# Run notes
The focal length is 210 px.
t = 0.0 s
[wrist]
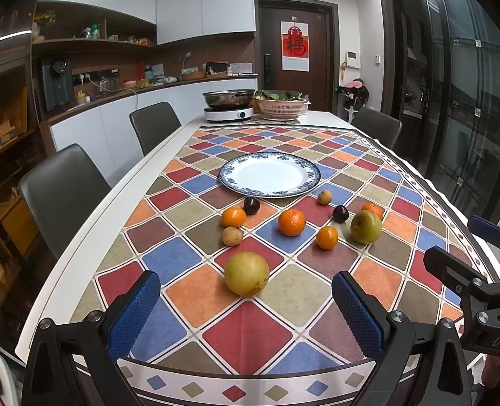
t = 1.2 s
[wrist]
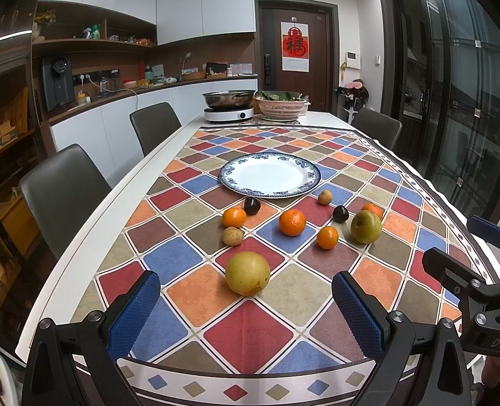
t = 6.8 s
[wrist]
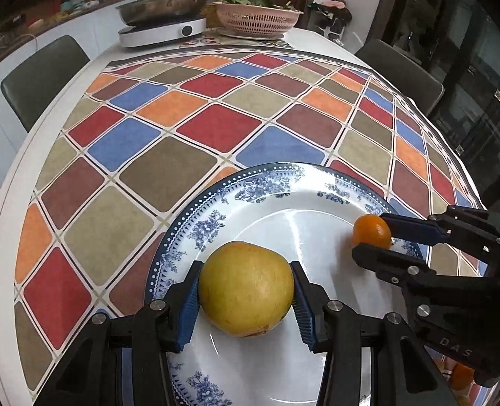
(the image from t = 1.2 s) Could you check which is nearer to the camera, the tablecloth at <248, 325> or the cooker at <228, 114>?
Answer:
tablecloth
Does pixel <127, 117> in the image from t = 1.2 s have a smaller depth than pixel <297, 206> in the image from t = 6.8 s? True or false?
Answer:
False.
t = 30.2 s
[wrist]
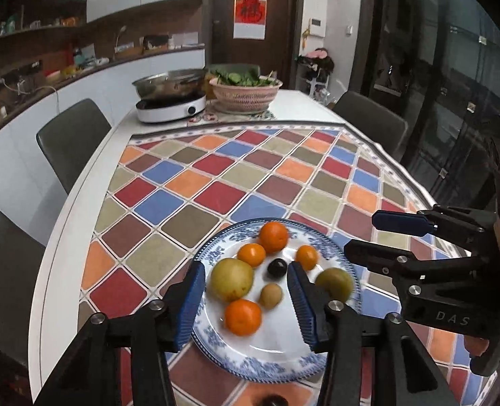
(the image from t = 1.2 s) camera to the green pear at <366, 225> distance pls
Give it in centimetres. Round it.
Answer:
26
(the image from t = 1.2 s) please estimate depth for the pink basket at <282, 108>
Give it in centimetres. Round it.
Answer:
87
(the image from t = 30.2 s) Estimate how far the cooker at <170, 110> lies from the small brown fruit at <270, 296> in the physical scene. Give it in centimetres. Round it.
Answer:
58
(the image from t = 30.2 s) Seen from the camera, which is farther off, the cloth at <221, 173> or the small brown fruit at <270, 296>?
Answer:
cloth
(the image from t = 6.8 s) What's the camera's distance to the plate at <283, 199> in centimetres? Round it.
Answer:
16
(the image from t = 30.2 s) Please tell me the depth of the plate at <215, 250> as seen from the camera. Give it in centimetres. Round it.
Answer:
26
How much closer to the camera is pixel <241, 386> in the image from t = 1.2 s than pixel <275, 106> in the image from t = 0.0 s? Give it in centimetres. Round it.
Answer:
74
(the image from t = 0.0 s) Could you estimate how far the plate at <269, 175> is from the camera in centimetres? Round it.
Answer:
45
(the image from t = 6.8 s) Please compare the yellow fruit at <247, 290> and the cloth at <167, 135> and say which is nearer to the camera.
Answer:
yellow fruit
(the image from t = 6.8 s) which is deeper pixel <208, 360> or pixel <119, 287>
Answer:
pixel <119, 287>
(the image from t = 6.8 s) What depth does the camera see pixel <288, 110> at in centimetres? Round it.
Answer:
24
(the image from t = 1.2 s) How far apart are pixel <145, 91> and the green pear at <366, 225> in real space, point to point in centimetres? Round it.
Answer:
173
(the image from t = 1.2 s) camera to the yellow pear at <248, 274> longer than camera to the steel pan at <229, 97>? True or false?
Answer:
False.
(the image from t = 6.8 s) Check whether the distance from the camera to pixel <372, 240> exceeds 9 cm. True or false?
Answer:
True.
